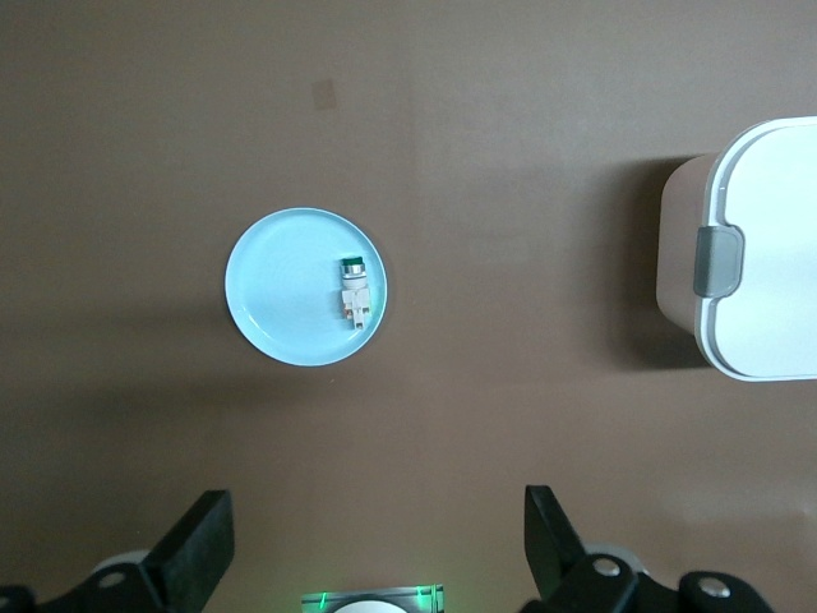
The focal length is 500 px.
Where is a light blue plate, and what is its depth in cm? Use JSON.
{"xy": [282, 284], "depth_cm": 58.0}
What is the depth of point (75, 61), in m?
0.52
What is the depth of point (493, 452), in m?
0.64
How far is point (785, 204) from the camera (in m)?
0.43
